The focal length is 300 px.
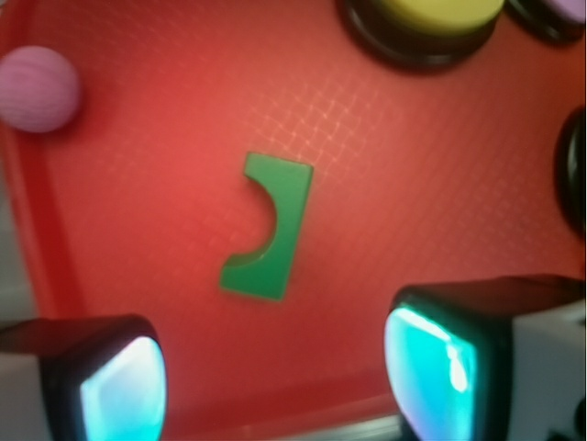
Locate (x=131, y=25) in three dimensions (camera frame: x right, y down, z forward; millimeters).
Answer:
(-81, -110, 158)

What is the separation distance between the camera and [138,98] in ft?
0.525

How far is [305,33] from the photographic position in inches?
6.22

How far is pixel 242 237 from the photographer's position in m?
0.163

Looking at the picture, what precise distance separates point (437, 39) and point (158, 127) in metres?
0.146

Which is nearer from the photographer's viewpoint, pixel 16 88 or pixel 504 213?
pixel 16 88

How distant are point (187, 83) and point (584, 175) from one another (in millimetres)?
220

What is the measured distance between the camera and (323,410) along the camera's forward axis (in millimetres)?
166

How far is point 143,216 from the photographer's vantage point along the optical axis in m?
0.163

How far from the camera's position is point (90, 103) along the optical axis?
0.524 ft

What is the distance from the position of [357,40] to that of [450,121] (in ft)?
0.220

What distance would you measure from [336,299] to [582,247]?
6.13 inches

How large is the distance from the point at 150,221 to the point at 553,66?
0.250m

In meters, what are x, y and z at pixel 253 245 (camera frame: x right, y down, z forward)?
(-0.014, 0.011, 0.163)

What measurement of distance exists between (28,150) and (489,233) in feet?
0.837

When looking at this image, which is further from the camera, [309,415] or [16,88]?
[309,415]

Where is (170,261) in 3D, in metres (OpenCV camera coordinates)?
(-0.059, 0.020, 0.164)

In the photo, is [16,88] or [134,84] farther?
[134,84]

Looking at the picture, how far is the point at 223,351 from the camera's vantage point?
0.167 metres

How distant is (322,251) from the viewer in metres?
0.164

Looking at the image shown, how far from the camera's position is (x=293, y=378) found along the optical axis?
168 mm
